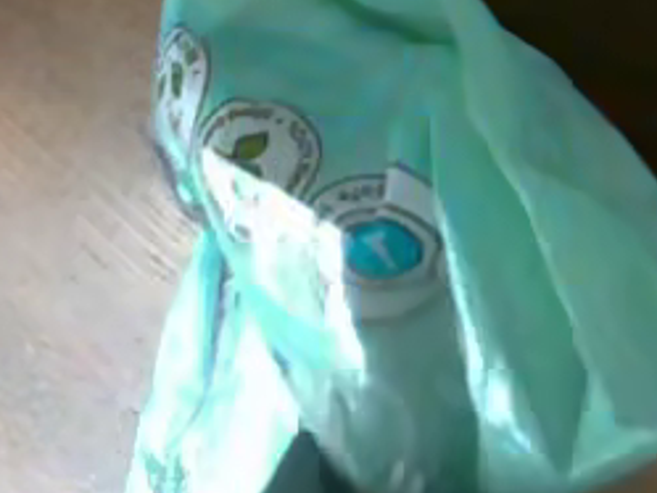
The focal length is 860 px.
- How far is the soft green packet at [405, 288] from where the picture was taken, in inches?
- 2.7in, roughly.
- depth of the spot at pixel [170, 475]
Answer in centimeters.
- 10.6cm, roughly.
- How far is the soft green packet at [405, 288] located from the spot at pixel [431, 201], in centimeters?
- Estimated: 0.7cm.
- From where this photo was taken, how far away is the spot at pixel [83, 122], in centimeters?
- Roughly 16.3cm from the viewpoint.
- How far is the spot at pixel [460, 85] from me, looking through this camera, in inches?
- Around 2.9in.
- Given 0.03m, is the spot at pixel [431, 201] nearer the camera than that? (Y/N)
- N
